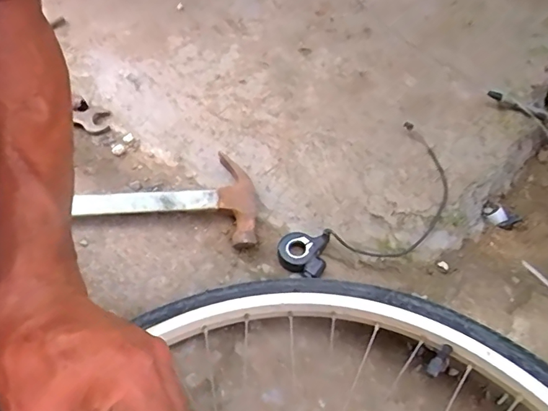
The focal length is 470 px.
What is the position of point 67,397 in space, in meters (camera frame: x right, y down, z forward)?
(-0.100, 0.093, 0.226)

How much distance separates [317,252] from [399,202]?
0.123 m

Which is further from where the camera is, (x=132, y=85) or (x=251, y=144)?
(x=132, y=85)

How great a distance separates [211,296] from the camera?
501 millimetres

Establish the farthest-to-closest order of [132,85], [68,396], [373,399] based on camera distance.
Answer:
1. [132,85]
2. [373,399]
3. [68,396]

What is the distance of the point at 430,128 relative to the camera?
2.075 ft

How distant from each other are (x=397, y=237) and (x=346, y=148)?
0.446 feet

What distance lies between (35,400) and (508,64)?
2.383 ft

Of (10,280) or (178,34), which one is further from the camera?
(178,34)

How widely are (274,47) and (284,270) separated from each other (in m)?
0.364

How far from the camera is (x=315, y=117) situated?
644 millimetres

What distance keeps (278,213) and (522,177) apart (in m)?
0.345

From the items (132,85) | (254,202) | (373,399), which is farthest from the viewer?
(132,85)

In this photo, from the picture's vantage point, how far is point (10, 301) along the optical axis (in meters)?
0.257

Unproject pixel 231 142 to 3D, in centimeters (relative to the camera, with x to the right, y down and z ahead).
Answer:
(-5.8, -8.7, 64.3)

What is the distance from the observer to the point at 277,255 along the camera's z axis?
0.571 m

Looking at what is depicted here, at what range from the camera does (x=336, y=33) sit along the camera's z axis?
75.9 cm

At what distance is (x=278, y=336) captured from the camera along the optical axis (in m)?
0.511

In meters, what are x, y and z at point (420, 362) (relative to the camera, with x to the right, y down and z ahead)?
(0.158, 0.169, 0.504)

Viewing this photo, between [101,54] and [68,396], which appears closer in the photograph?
[68,396]

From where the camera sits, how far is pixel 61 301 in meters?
0.262

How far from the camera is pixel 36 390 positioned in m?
0.226

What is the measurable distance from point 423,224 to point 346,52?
32.2cm
